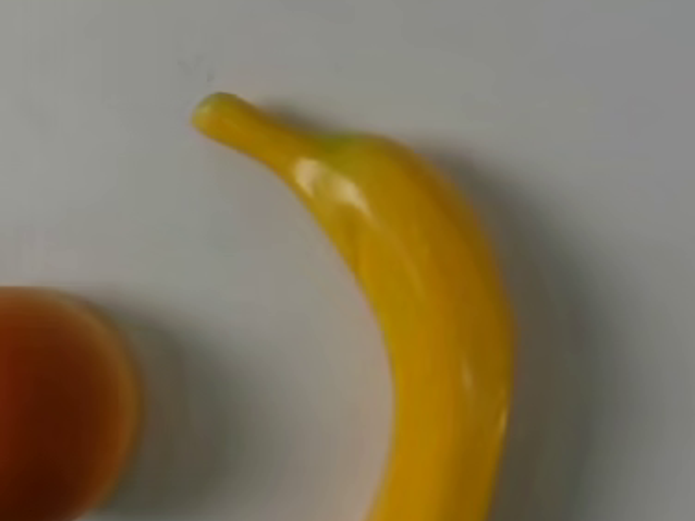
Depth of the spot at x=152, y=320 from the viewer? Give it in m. 0.300 m
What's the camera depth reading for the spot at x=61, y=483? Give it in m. 0.267 m
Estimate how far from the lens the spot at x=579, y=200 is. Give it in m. 0.288 m
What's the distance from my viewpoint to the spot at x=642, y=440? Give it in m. 0.294 m
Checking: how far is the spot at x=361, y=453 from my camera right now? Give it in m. 0.300 m
